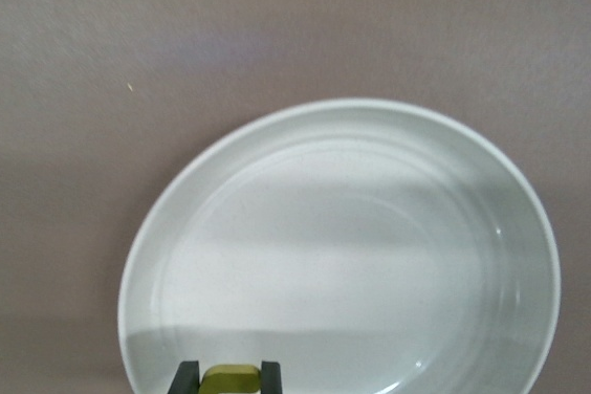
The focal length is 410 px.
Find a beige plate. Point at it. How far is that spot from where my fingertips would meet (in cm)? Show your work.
Where the fingertips would meet: pixel (231, 388), depth ≈ 16.4 cm
Beige plate: pixel (340, 291), depth ≈ 20.0 cm
Ahead = object depth - fingertip depth = 20.0 - 16.4 = 3.6 cm
Right of the fingertips ≈ 5.1 cm
Down from the fingertips ≈ -3.4 cm
Distance = √(ahead² + right² + down²) = √(3.6² + 5.1² + (-3.4)²) = 7.1 cm
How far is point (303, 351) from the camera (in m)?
0.21
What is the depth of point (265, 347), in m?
0.21
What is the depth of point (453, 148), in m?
0.17
